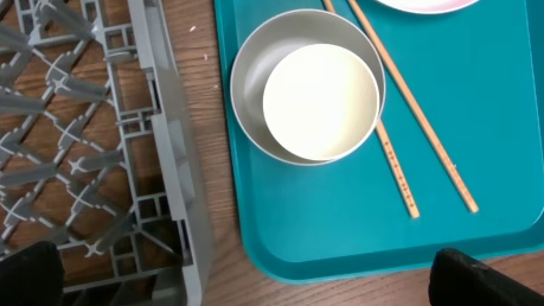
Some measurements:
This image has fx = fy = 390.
<question>If you push the chopstick @ (386, 145) toward the centre of the photo, on which side of it are you, right or left?
Options: left | right</question>
<answer>right</answer>
<question>To make the centring error on the chopstick @ (386, 145) worse, should the camera be rotated right or left?
Options: right | left</question>
<answer>left</answer>
